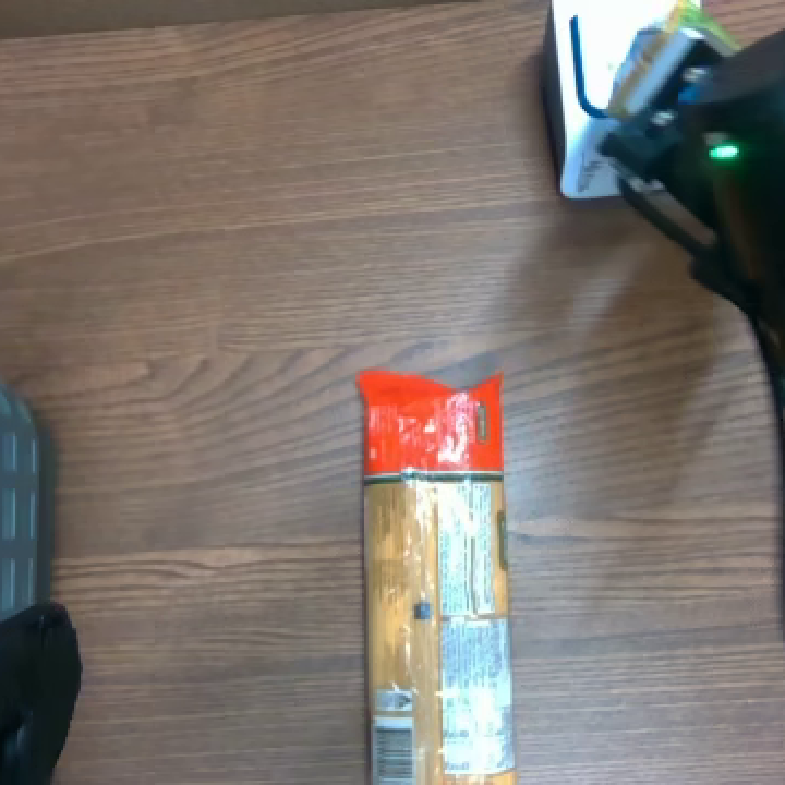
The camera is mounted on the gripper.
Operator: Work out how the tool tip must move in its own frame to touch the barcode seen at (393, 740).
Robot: Left by 2.5 centimetres / down by 27.4 centimetres / forward by 19.8 centimetres
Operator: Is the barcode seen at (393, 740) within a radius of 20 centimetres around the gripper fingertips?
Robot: No
